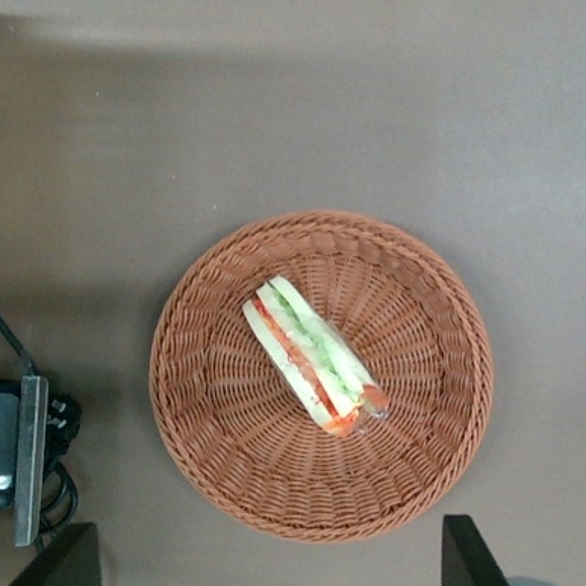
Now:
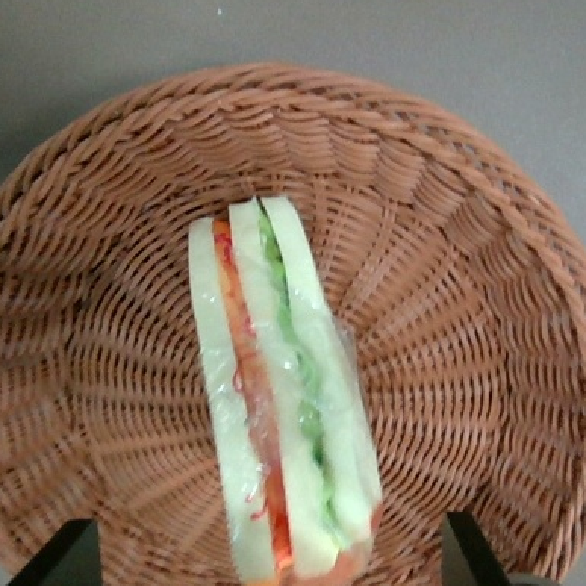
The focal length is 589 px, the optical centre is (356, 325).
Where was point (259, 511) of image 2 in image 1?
[317, 400]
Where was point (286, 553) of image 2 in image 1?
[334, 411]
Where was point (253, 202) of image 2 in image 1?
[266, 284]
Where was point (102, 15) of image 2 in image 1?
[163, 231]
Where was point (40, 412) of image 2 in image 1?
[208, 430]
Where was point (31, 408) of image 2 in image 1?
[203, 428]
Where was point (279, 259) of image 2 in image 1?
[287, 303]
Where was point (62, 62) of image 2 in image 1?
[154, 260]
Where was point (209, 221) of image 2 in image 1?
[250, 302]
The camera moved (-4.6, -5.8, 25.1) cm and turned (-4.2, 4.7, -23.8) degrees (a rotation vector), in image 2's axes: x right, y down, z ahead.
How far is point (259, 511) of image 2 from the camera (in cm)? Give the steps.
Same point in image 1: (317, 400)
Lens distortion: small
Corrected for the turn = (317, 400) rotated by (4.2, -4.7, 23.8) degrees = (251, 326)
Shift in y = 326 - 511 = -185 px
Pixels from centre = 326 - 325 = 1 px
Depth = (focal length * move down - pixels from centre * move ahead) / shift = (589 * (-5.8) - 1 * 25.1) / (-185) = (-3416.2 - 25.1) / (-185) = -3441.3 / (-185) = 18.6 cm
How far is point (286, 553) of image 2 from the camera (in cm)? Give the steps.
Same point in image 1: (334, 411)
Lens distortion: small
Corrected for the turn = (334, 411) rotated by (4.2, -4.7, 23.8) degrees = (263, 343)
Shift in y = 343 - 553 = -210 px
Pixels from centre = 343 - 325 = 18 px
Depth = (focal length * move down - pixels from centre * move ahead) / shift = (589 * (-5.8) - 18 * 25.1) / (-210) = (-3416.2 - 451.8) / (-210) = -3868 / (-210) = 18.4 cm
